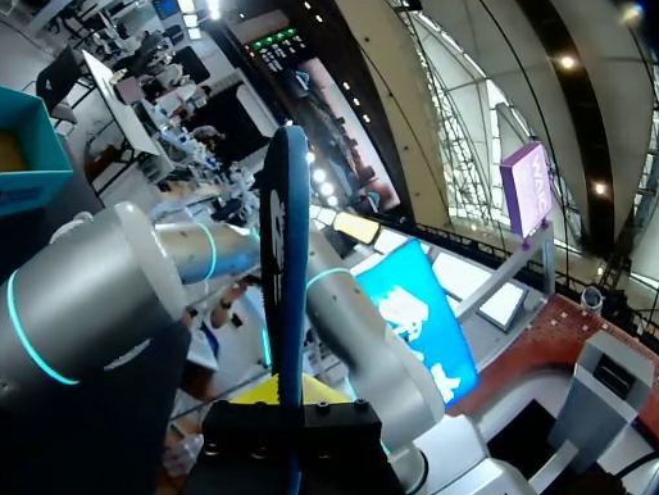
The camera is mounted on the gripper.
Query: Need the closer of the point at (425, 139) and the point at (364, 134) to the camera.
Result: The point at (425, 139)
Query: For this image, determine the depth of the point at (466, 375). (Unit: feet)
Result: 4.5 feet
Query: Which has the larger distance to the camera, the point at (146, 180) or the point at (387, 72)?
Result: The point at (387, 72)
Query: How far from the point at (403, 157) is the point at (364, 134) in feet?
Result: 4.4 feet
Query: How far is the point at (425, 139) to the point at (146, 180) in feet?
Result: 17.8 feet
